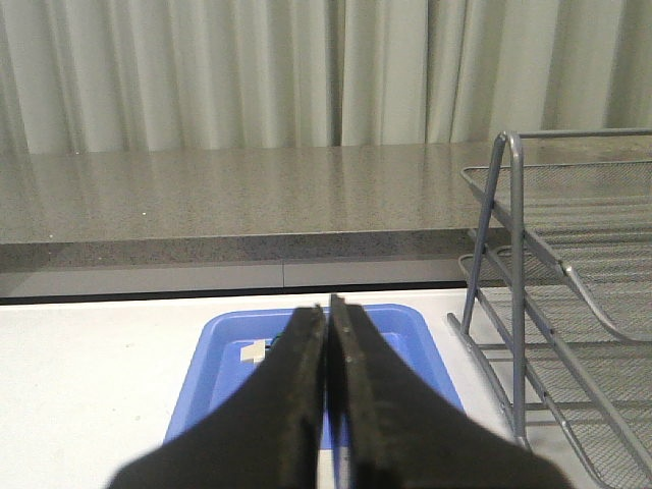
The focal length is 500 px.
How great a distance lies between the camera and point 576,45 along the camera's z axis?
121.3 cm

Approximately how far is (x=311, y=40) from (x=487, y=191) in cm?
77.6

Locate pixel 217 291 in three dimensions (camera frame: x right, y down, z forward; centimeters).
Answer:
(-16.2, 10.3, 74.0)

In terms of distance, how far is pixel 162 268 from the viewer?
717 mm

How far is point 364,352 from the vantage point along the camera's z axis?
91 millimetres

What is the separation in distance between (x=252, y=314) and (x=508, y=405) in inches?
12.08

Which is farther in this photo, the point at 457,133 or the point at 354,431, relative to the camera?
the point at 457,133

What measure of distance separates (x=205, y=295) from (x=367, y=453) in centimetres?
70.7

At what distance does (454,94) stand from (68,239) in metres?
0.898

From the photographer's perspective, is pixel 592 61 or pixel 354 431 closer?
pixel 354 431

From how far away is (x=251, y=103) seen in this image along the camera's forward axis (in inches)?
47.16

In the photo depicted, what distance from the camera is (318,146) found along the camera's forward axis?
1.233 m

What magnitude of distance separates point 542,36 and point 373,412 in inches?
50.40

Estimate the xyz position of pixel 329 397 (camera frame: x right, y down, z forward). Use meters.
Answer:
(0.001, 0.038, 0.107)

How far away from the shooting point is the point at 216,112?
1175 mm

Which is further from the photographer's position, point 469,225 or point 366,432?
point 469,225

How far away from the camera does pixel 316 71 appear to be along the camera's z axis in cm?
116.3

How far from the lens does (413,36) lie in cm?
114.0

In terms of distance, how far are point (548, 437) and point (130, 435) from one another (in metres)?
0.390

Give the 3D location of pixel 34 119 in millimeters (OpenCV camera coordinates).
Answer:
(-700, -245, 1205)

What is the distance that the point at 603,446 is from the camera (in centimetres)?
44.1

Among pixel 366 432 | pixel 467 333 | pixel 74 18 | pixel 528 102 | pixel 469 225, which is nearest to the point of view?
pixel 366 432

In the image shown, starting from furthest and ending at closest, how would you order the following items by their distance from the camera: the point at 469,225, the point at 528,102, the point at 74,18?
the point at 528,102 → the point at 74,18 → the point at 469,225
